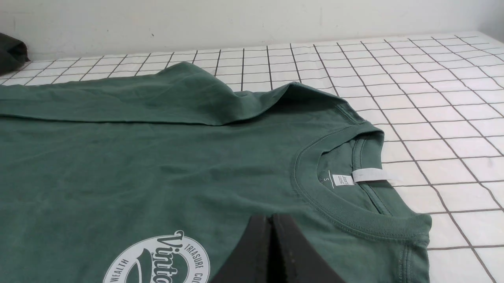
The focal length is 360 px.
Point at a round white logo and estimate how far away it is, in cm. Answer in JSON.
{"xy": [157, 260], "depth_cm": 29.6}
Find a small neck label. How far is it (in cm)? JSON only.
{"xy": [343, 179], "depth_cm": 36.9}
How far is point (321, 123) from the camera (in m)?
0.465
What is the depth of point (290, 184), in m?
0.366
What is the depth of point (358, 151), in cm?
41.2
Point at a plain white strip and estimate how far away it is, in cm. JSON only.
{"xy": [368, 174], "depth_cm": 37.3}
